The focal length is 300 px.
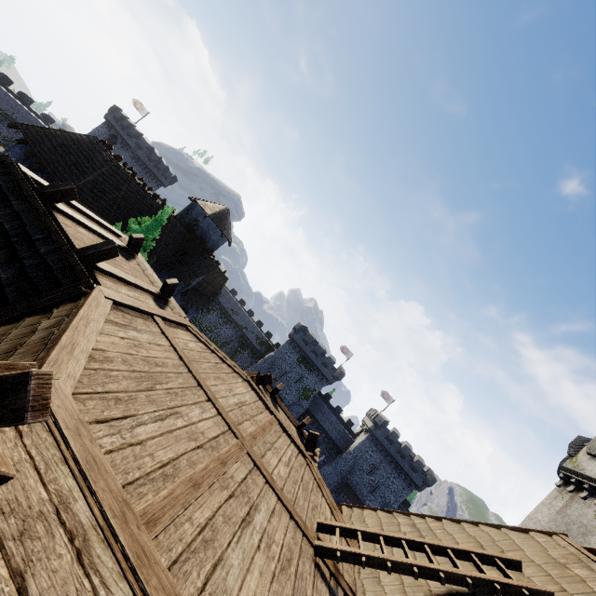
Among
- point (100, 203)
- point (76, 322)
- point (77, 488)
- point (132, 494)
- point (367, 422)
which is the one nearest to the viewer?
point (77, 488)

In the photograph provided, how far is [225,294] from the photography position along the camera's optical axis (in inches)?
2291

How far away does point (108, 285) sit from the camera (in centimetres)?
487

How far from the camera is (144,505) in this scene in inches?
93.4

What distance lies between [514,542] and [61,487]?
7.06 m

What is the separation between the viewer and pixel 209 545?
2686mm

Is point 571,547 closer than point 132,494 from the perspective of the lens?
No

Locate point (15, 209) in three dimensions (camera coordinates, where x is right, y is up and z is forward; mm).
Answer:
(-4257, 1339, 4488)

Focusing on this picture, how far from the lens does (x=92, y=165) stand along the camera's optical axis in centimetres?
1922

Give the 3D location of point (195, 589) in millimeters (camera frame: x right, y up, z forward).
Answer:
(-776, -2195, 2248)

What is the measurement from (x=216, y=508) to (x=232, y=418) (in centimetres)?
212

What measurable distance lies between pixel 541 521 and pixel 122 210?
3848cm

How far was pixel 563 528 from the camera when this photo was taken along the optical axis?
2055 centimetres

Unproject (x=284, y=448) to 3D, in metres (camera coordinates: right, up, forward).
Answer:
(-0.30, -3.29, 6.52)

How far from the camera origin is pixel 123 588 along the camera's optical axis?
71.1 inches

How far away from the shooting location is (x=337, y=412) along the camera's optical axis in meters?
54.9

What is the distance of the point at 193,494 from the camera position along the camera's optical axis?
2939 millimetres

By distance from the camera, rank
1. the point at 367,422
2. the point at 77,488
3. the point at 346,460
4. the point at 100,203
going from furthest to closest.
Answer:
the point at 367,422
the point at 346,460
the point at 100,203
the point at 77,488

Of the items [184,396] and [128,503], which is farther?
[184,396]

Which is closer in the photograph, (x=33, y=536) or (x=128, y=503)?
(x=33, y=536)

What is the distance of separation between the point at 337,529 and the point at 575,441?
102 ft

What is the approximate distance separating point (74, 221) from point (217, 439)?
15.8ft

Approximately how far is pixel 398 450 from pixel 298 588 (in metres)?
49.0
